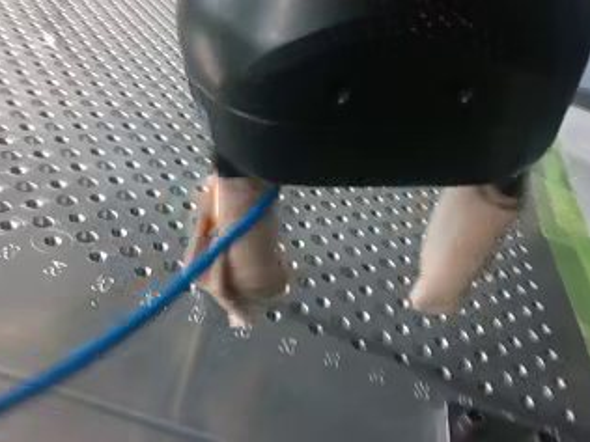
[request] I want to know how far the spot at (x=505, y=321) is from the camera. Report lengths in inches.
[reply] approximately 11.5 inches
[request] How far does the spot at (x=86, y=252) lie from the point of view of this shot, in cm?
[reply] approximately 24.8 centimetres
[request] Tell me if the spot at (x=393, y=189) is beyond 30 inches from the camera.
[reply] no
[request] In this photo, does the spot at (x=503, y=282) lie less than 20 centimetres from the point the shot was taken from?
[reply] no
